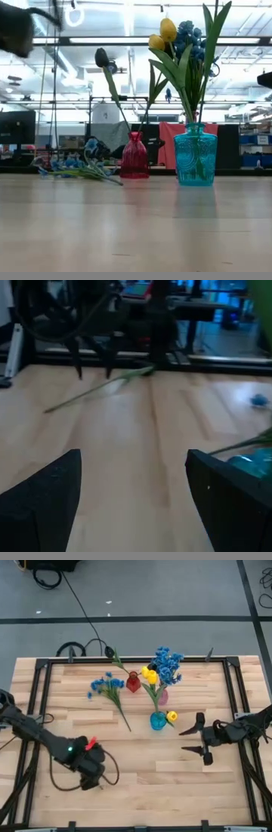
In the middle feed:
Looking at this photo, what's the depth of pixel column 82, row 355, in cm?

68.9 cm

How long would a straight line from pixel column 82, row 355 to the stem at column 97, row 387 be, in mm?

202 mm

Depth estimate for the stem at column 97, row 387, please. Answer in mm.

534 mm

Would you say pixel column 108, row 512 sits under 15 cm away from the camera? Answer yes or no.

No

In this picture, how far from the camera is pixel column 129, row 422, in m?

0.420 m

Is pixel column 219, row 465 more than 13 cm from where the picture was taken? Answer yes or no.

No

